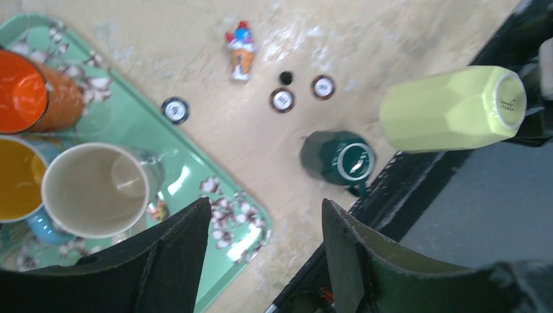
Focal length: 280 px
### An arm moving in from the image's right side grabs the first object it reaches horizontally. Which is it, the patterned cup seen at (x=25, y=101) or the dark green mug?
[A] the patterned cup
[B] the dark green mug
[B] the dark green mug

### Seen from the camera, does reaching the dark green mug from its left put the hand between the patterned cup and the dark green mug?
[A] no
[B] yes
[B] yes

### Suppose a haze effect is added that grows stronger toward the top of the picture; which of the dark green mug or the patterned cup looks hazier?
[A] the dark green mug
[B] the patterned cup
[B] the patterned cup

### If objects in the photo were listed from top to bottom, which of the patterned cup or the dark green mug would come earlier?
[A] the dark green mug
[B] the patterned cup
[B] the patterned cup

